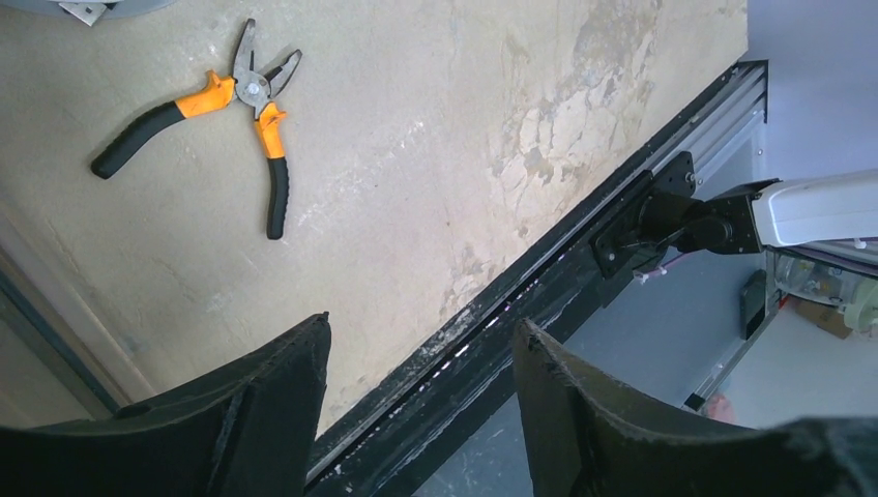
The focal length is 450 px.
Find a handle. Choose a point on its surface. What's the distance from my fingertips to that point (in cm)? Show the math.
Where the fingertips would meet: pixel (421, 325), depth ~ 14.8 cm
Handle: pixel (211, 98), depth ~ 27.2 cm
Forward = object depth - fingertip depth = 27.2 - 14.8 = 12.4 cm
Right of the fingertips ~ -13.6 cm
Down from the fingertips ~ -11.9 cm
Straight-line distance = sqrt(forward**2 + right**2 + down**2) = sqrt(12.4**2 + (-13.6)**2 + (-11.9)**2) = 21.9 cm
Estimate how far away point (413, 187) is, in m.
0.39
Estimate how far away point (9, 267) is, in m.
0.17
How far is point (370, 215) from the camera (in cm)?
37.0
